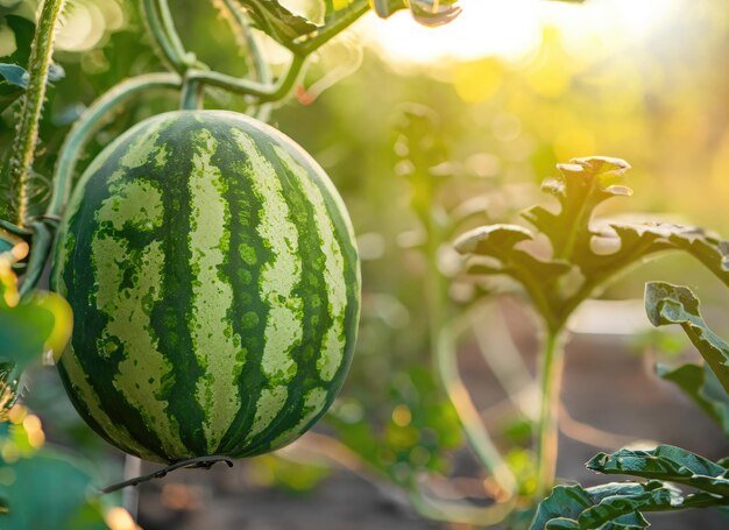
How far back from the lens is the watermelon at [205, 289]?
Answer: The depth at the watermelon at [205, 289] is 826 millimeters.
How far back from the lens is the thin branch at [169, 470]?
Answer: The depth at the thin branch at [169, 470] is 826 millimeters.
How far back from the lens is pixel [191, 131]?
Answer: The depth at pixel [191, 131] is 873 millimeters.
